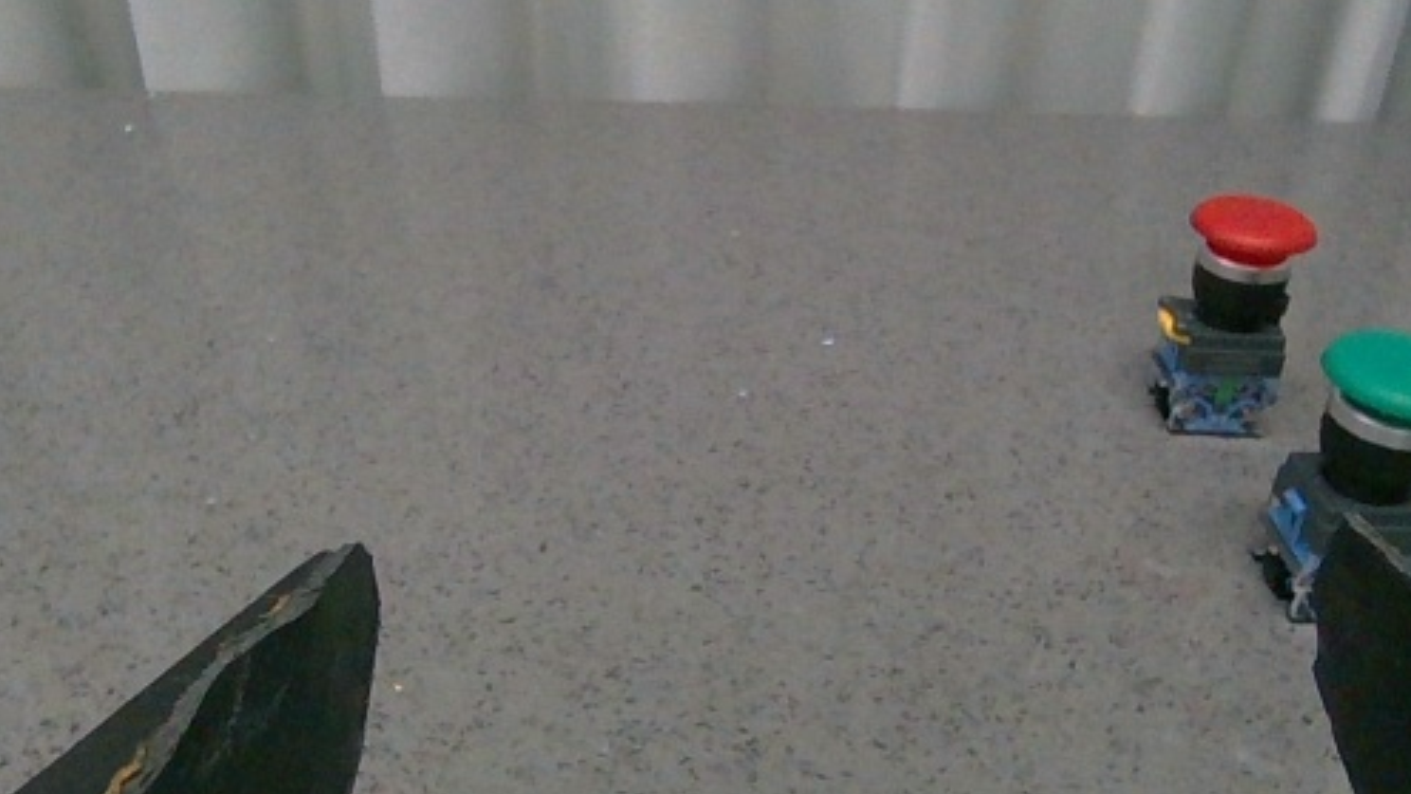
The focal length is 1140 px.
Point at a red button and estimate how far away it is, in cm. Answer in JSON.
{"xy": [1255, 231], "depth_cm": 34.9}
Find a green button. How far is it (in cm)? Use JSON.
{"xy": [1409, 379], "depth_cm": 27.4}
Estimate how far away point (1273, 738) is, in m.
0.27
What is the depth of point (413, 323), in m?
0.45
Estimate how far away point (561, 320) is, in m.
0.45
